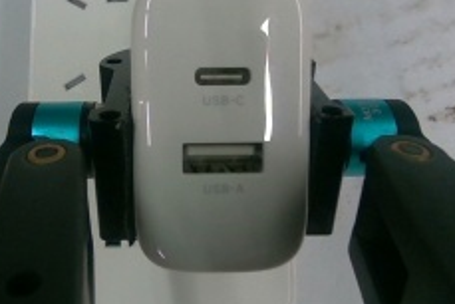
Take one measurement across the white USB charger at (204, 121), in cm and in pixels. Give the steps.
Actual span ≈ 3.5 cm
Edges: (134, 121), (306, 121)
Apparent span = 306 - 134 = 172 px
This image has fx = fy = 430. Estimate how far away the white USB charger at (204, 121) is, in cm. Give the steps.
Depth = focal length * actual span / apparent span = 430 * 3.5 / 172 = 8.8 cm
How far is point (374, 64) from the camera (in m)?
0.17
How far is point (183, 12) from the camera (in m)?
0.09
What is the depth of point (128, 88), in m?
0.10
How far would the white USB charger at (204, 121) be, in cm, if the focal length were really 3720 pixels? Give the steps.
Depth = focal length * actual span / apparent span = 3720 * 3.5 / 172 = 75.7 cm
